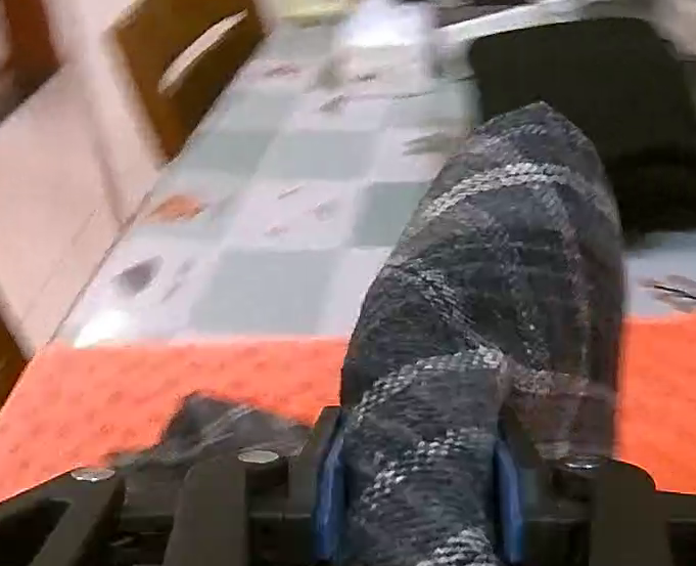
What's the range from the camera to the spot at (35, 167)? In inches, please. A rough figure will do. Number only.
103
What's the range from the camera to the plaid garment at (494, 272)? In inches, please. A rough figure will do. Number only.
6
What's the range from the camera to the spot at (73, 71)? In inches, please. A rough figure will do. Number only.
135
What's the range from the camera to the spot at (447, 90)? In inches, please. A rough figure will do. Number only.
32
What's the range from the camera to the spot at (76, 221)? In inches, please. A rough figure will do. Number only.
89
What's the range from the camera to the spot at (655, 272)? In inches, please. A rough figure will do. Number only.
20
